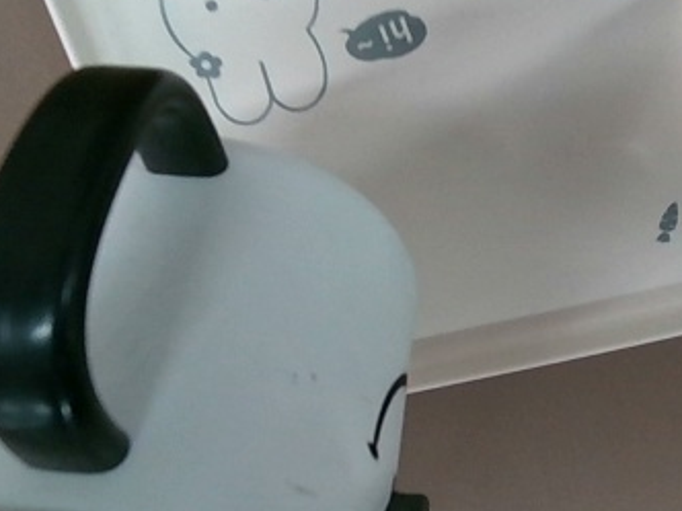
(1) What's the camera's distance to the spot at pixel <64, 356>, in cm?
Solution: Close to 9.8cm.
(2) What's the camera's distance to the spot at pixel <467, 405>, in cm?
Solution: Close to 34.1cm.
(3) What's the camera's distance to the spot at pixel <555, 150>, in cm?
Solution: Close to 28.7cm.
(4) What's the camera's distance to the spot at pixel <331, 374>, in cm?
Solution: Close to 14.2cm.
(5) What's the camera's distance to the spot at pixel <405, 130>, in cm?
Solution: Close to 28.6cm.
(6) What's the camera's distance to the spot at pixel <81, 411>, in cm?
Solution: Close to 10.2cm.
